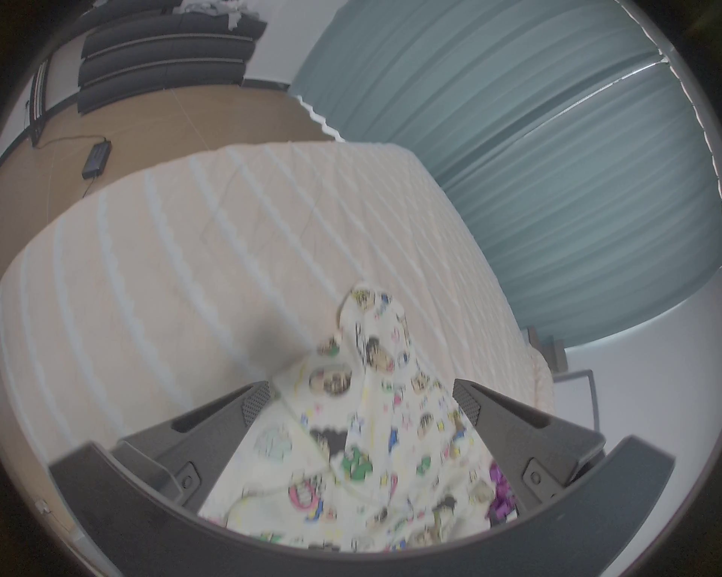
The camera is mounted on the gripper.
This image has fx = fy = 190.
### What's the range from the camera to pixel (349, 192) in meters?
0.411m

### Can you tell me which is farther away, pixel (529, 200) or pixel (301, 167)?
Pixel (529, 200)

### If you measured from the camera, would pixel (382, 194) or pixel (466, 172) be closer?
Pixel (382, 194)

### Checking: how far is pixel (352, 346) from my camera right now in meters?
0.260m

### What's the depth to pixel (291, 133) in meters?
1.100m

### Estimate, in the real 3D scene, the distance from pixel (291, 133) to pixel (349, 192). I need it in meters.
1.201m

